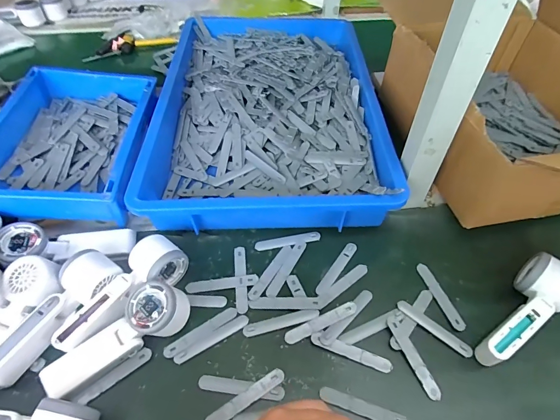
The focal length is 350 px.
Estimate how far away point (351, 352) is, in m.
0.407
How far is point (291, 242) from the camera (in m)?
0.502
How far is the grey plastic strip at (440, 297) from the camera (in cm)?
45.3
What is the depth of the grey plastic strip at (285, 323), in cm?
43.4
